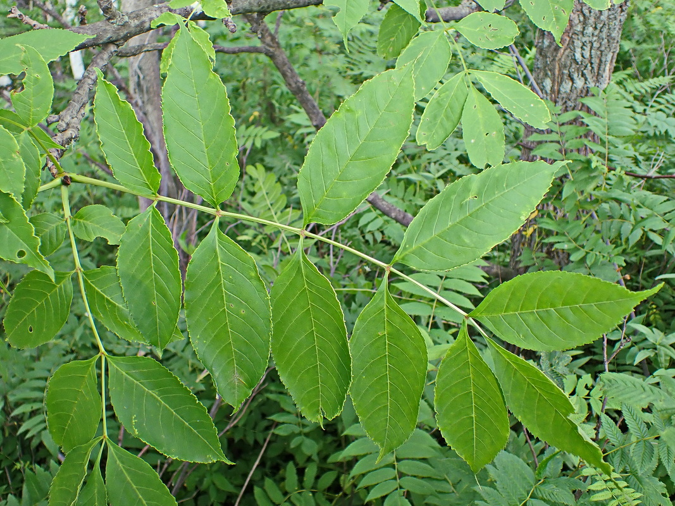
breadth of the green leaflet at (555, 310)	0.040m
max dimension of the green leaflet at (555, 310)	0.100m
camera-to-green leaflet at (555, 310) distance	0.299m
